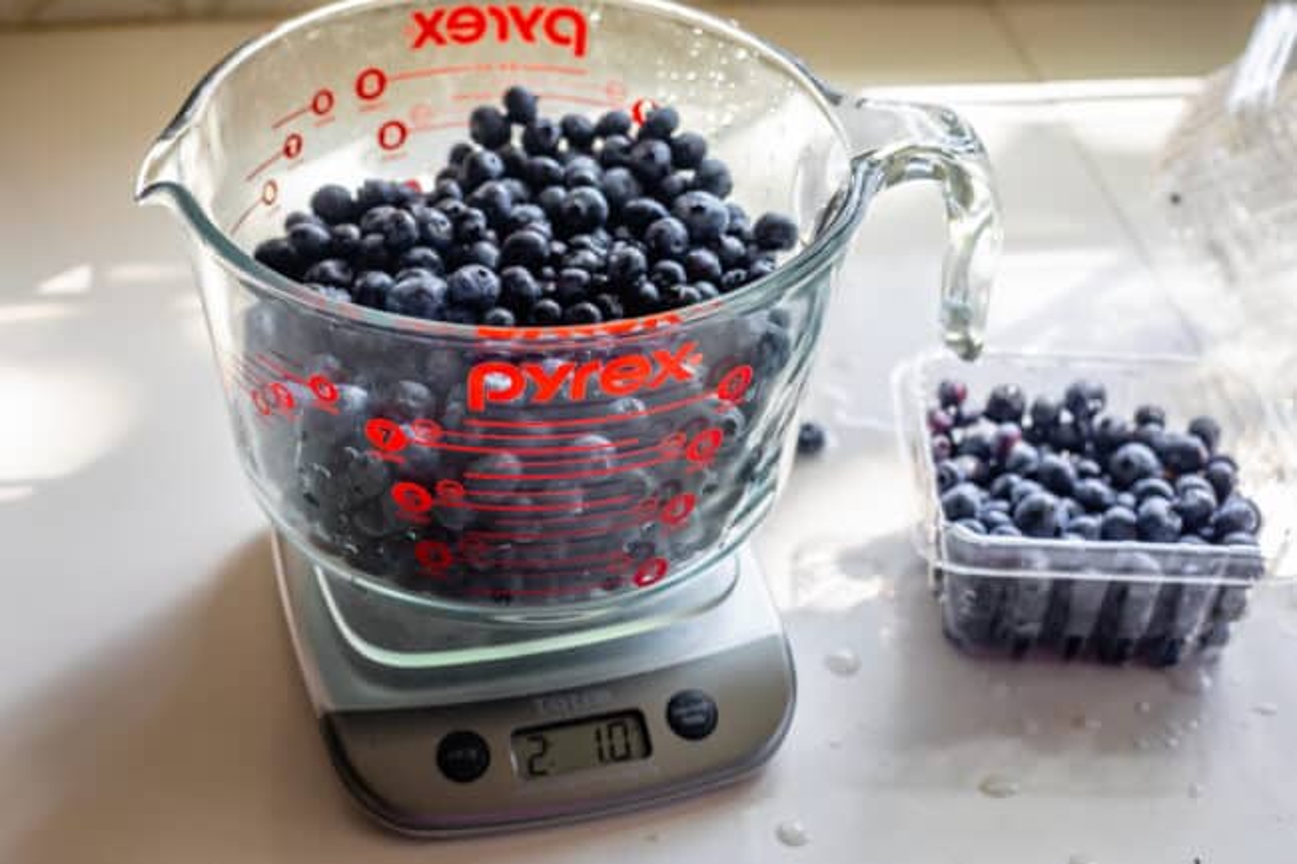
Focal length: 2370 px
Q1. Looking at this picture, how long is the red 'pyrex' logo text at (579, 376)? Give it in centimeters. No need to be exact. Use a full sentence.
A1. At its longest, the red 'pyrex' logo text at (579, 376) measures roughly 7 centimeters.

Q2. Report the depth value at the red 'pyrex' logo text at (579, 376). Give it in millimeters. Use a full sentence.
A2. The red 'pyrex' logo text at (579, 376) lies at roughly 661 millimeters from the camera.

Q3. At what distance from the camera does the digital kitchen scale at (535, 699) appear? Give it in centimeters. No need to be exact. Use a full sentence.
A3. The camera is separated from the digital kitchen scale at (535, 699) by 74 centimeters.

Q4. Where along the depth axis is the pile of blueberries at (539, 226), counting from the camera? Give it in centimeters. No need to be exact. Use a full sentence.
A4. The pile of blueberries at (539, 226) is at a depth of 74 centimeters.

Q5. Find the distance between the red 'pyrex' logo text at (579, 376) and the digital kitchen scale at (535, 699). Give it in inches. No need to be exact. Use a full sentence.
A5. The estimated distance from the digital kitchen scale at (535, 699) to the red 'pyrex' logo text at (579, 376) is 5 inches.

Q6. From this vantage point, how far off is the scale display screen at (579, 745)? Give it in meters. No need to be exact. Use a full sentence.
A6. Along the camera's viewing axis, the scale display screen at (579, 745) is 0.74 meters out.

